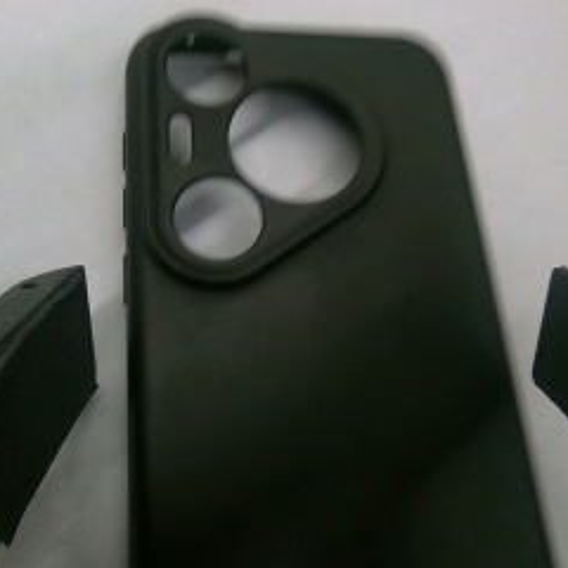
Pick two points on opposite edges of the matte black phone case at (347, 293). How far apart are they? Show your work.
Physical span: about 7.0 cm
Edge pixels: (129, 299), (491, 290)
Span in the image = sqrt((491 - 129)^2 + (299 - 290)^2) = 362 px
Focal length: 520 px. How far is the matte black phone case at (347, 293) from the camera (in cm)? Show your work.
Depth = focal length * physical span / span in the image = 520 * 7.0 / 362 = 10.1 cm
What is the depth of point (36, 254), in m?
0.108
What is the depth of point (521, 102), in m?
0.138
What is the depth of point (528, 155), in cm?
13.4
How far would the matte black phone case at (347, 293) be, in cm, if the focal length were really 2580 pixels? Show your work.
Depth = focal length * physical span / span in the image = 2580 * 7.0 / 362 = 49.9 cm
